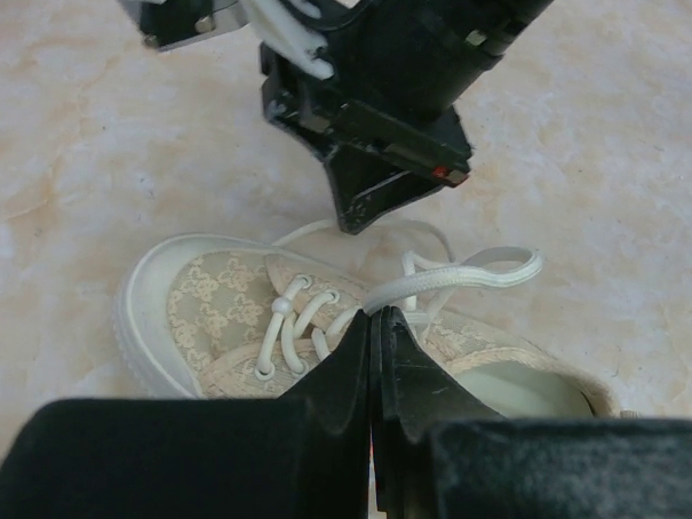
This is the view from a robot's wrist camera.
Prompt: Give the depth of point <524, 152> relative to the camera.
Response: 364 millimetres

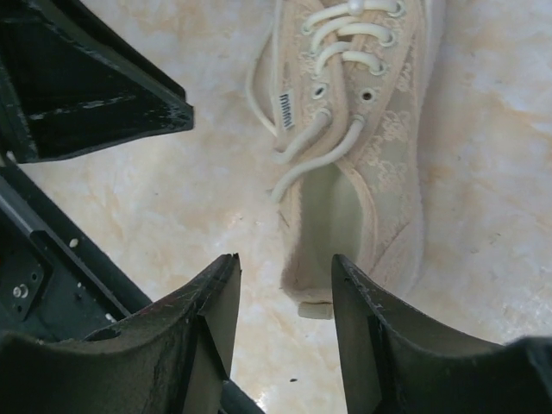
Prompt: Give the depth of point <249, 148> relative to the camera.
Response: 277 millimetres

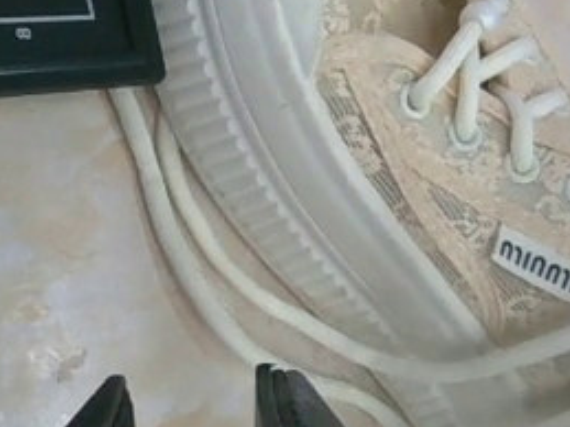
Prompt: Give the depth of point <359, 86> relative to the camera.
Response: 223 millimetres

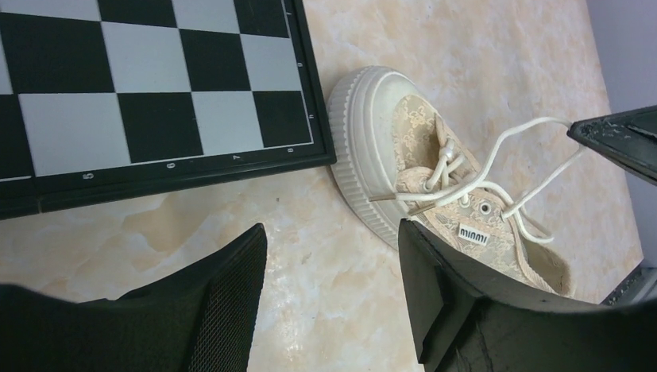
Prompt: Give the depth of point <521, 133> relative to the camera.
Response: 427 millimetres

